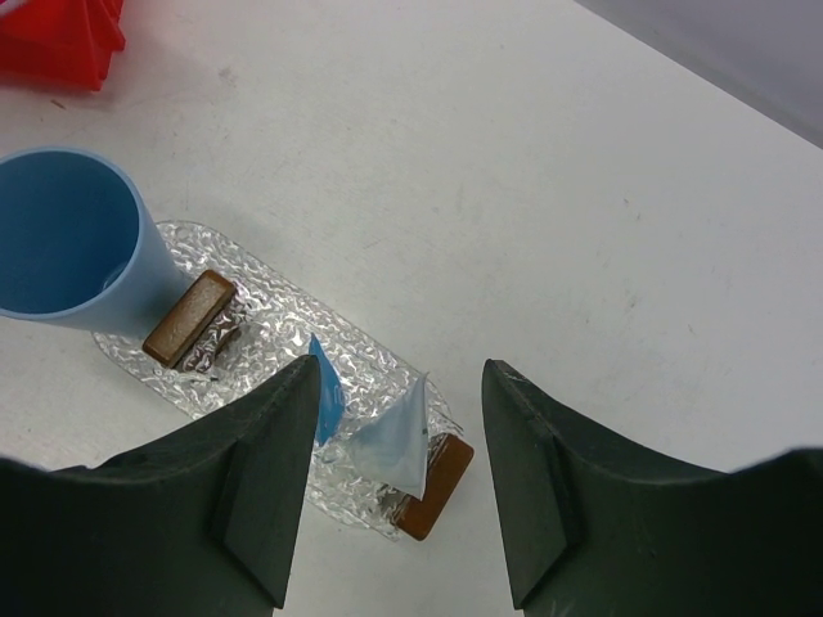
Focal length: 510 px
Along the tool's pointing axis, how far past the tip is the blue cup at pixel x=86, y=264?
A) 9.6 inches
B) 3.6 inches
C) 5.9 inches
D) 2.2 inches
C
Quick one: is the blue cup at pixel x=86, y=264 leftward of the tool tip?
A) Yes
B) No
A
